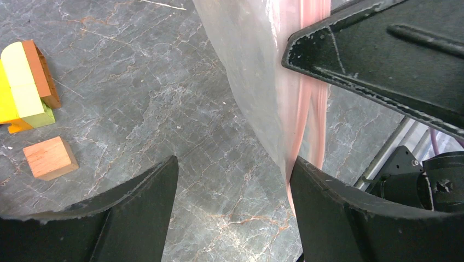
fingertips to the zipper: 3 inches
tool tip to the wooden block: 7 inches
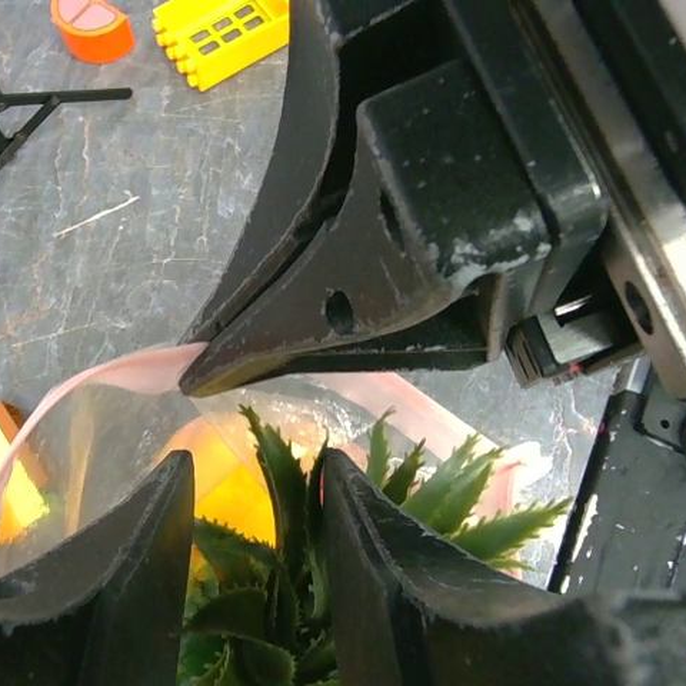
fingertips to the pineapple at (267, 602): 2 inches
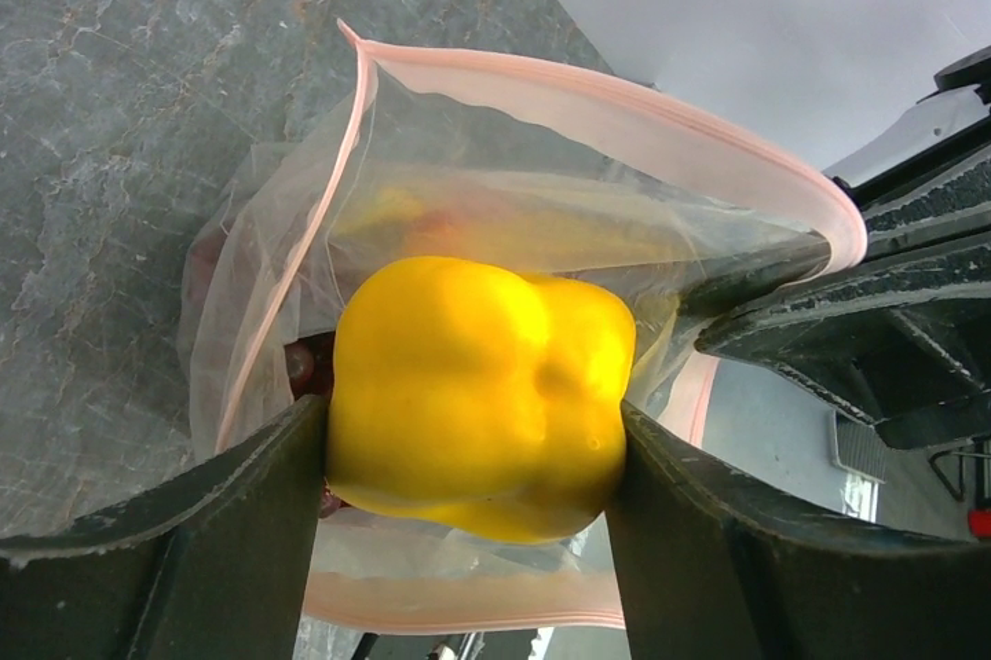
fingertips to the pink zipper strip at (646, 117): 3 inches
